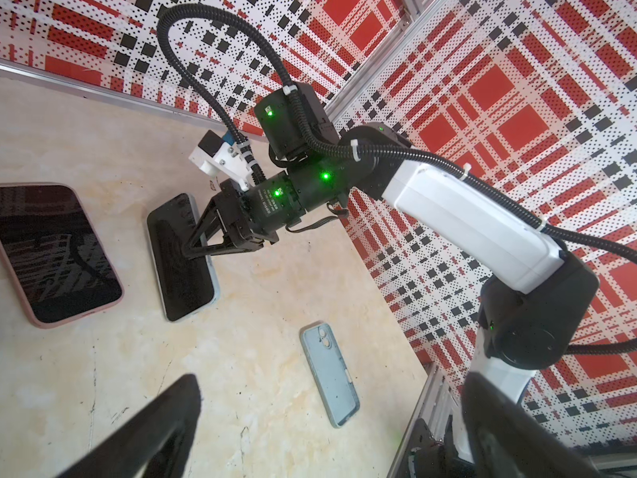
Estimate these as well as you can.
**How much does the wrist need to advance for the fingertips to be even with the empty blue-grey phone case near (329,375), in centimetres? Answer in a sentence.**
That'd be 25.1 cm.

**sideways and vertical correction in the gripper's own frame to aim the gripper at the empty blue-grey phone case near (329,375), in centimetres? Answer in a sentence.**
It's 0.2 cm right and 31.7 cm down in the gripper's frame.

